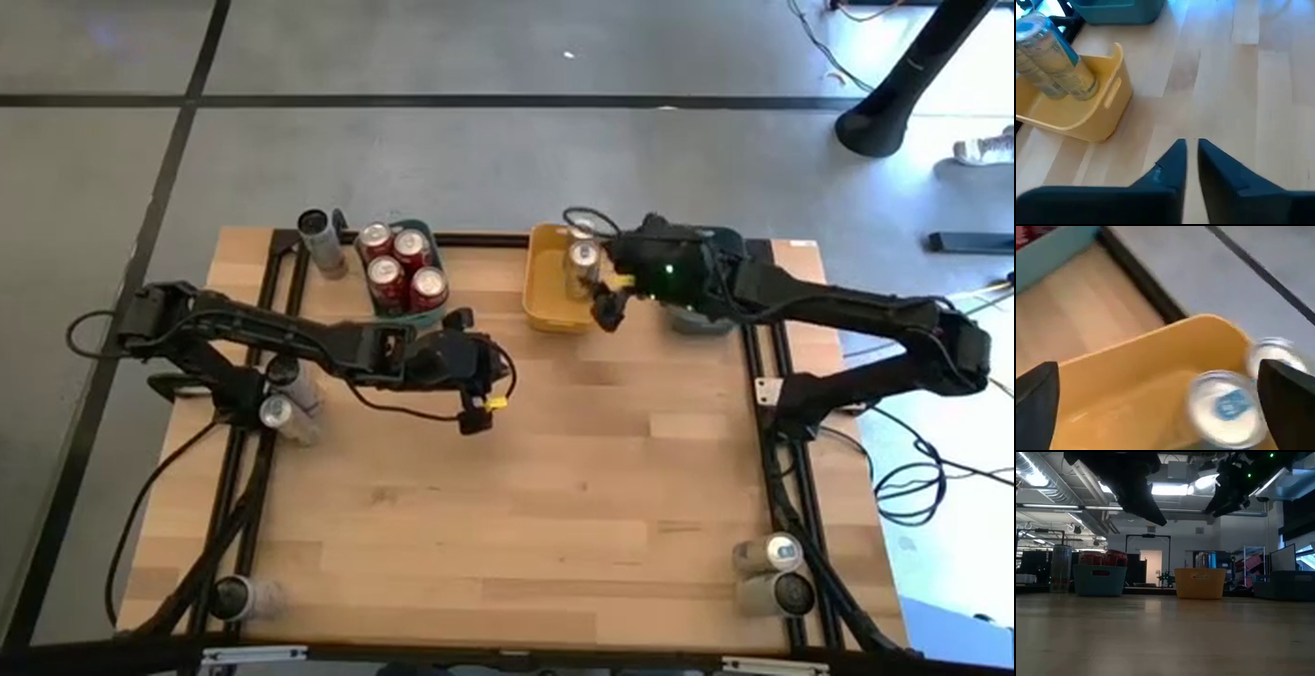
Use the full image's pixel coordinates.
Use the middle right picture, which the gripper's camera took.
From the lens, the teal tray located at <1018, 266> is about 35.0 cm away.
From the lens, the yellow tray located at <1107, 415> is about 34.1 cm away.
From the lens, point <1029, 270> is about 37.3 cm away.
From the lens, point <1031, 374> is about 9.2 cm away.
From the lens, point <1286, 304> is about 178.7 cm away.
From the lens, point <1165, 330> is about 32.2 cm away.
